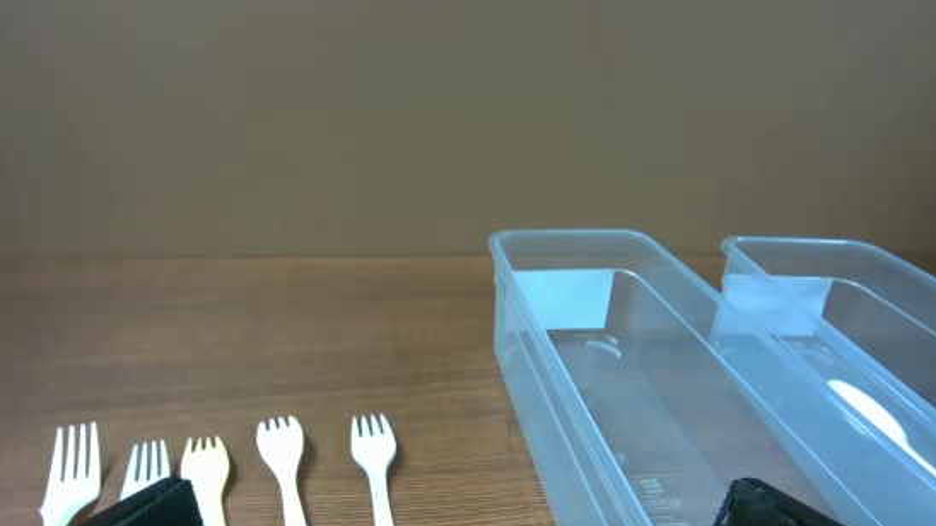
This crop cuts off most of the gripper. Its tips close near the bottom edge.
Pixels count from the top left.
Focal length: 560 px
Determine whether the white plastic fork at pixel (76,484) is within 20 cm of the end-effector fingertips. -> no
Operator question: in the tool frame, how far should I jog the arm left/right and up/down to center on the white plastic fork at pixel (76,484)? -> left by 22.5 cm; down by 15.9 cm
